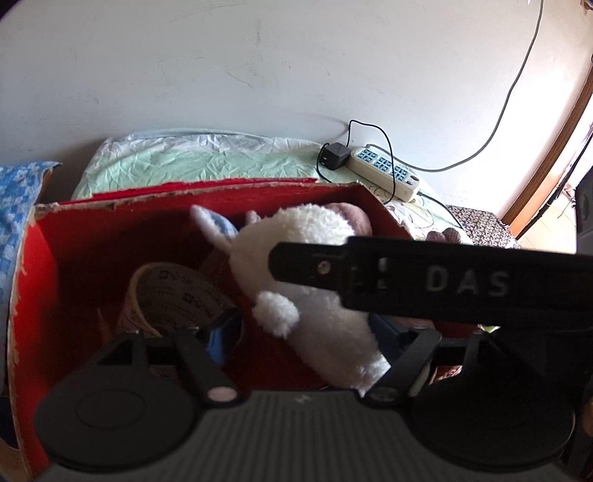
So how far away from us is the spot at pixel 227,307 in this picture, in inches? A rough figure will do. About 8in from the camera.
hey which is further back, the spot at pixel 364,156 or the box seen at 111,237 That's the spot at pixel 364,156.
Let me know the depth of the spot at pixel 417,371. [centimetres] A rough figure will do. About 7cm from the camera.
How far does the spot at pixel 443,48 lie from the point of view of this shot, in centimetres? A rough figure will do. 49cm from the camera.
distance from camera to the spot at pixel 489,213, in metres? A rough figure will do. Roughly 1.13m.
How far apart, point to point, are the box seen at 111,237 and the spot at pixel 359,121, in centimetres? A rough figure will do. Somewhere around 59cm.
